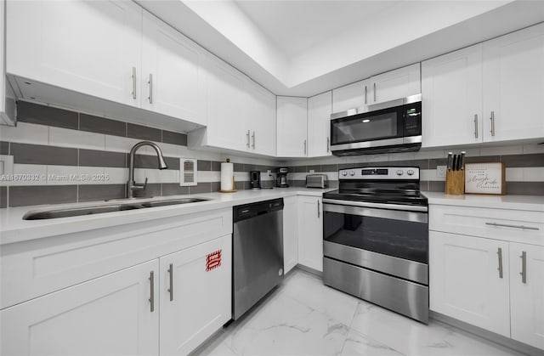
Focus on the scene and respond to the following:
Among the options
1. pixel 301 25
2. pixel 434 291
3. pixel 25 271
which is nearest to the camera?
pixel 25 271

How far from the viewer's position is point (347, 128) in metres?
2.03

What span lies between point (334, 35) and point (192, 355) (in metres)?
2.80

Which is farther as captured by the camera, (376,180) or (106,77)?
(376,180)

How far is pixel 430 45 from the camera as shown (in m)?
1.48

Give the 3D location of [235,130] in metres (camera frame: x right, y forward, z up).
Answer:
(-0.35, 1.83, 0.46)

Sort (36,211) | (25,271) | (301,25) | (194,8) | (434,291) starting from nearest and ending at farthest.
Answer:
(25,271), (36,211), (194,8), (434,291), (301,25)

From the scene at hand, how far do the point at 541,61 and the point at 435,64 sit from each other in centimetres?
57

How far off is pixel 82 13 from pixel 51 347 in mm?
1441

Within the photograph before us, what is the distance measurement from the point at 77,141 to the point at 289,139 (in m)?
1.89

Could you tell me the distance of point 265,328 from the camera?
53.5 inches

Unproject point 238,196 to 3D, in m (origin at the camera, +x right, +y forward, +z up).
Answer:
(-0.28, 1.56, -0.15)

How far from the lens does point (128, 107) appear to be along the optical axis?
1139 mm

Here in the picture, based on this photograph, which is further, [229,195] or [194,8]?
[229,195]

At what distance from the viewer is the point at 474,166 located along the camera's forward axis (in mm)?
1613

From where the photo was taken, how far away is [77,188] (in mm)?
1139

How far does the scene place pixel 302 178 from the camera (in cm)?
278

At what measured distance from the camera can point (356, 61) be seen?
169 cm

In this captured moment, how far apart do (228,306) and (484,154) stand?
244cm

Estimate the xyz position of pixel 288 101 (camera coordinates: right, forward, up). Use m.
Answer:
(0.21, 2.41, 0.97)

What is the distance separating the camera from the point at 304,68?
2.06 metres

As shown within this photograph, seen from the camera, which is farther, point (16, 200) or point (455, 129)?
point (455, 129)

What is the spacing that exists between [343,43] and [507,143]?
1.56 metres
